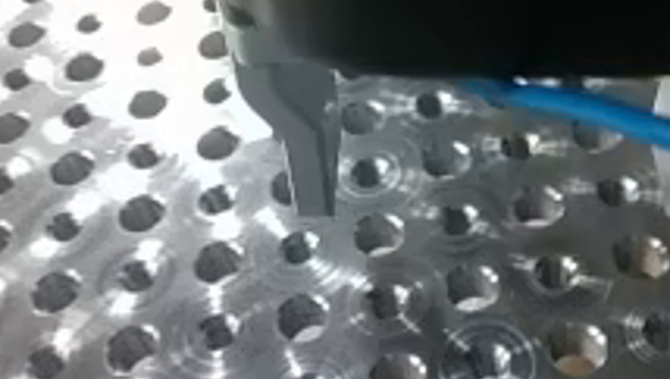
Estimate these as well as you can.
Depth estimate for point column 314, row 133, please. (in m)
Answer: 0.147 m
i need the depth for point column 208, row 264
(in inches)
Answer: 6.8 in
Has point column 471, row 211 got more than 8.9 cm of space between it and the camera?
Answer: Yes
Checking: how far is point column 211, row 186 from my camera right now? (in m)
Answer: 0.182 m
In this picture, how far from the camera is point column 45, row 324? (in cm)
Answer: 17.0 cm
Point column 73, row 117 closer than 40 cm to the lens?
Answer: Yes
